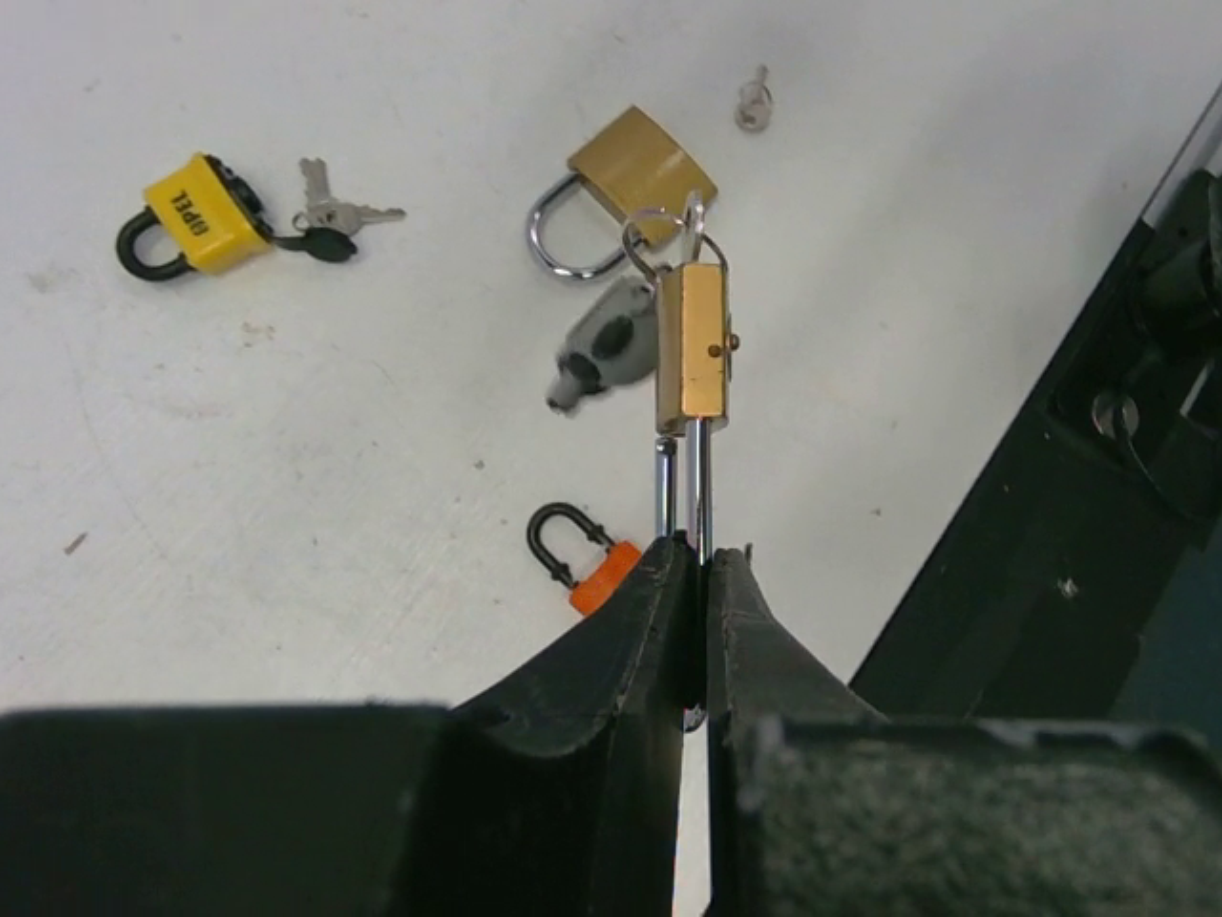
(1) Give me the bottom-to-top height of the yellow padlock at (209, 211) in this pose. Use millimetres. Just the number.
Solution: 31
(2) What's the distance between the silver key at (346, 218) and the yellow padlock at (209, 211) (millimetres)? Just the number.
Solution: 61
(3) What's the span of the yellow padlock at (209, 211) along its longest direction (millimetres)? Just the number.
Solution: 70
